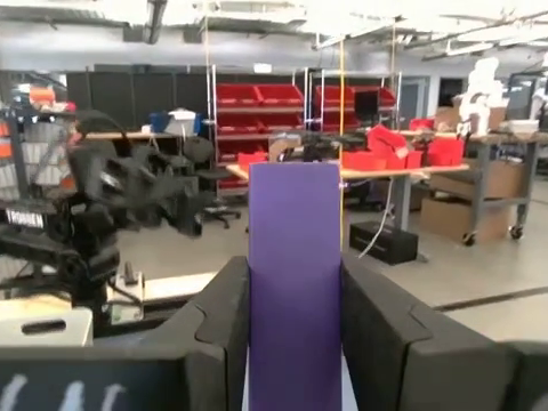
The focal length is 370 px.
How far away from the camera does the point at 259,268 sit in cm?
9.7

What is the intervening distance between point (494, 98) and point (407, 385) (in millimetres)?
3491

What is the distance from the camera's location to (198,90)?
4.088 m

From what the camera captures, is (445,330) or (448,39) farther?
(448,39)

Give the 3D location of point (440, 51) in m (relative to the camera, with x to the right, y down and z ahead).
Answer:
(2.276, -2.118, 5.224)

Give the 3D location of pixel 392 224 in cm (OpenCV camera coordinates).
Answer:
(99.2, 15.9, 319.4)

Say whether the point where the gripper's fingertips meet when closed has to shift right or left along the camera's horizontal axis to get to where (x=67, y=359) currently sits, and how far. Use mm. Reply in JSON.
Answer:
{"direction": "left", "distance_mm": 23}

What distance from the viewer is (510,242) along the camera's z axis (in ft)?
11.129

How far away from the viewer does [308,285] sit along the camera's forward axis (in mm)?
97

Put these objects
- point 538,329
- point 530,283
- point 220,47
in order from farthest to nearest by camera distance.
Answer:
point 220,47, point 530,283, point 538,329

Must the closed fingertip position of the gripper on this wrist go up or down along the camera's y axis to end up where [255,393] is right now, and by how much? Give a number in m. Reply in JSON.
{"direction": "down", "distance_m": 0.030}

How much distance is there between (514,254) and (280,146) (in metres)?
2.144

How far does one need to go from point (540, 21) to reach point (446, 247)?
3.888 m

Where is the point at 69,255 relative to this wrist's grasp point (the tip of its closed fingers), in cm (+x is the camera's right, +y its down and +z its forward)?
(-29.9, 5.2, 40.1)

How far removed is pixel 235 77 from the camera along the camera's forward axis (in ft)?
13.449

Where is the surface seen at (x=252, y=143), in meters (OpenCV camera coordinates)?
(-0.241, -0.683, 4.054)

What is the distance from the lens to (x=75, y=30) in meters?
4.682

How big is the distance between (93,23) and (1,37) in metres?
1.169

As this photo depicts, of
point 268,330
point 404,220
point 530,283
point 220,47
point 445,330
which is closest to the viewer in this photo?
point 445,330

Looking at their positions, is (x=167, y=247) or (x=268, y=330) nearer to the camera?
(x=268, y=330)

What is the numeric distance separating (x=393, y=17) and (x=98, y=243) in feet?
17.351

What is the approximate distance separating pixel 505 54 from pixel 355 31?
7.164 ft

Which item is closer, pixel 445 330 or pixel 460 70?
pixel 445 330

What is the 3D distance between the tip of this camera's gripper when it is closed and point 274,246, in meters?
0.015

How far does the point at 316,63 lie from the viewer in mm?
5194

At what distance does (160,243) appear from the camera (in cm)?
321.7

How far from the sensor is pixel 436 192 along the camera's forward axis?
3.652 m
